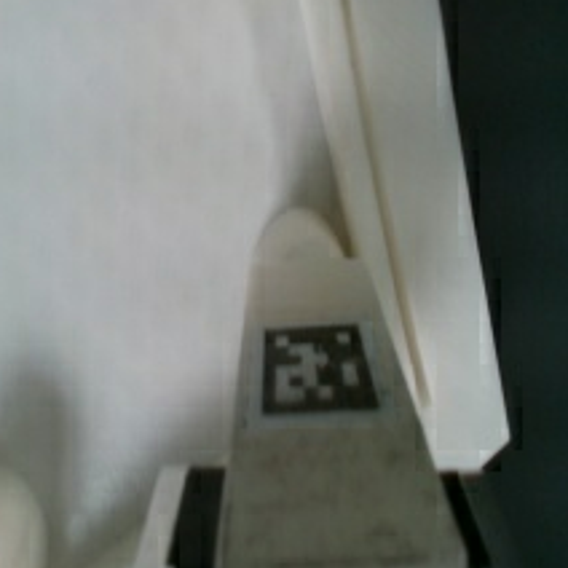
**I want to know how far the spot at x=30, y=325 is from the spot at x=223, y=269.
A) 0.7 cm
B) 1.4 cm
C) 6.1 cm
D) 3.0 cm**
C)

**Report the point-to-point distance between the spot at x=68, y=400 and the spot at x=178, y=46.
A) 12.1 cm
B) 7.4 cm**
B)

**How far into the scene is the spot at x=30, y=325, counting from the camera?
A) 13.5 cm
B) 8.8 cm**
A)

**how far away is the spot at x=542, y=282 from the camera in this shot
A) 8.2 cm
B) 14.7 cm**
B)

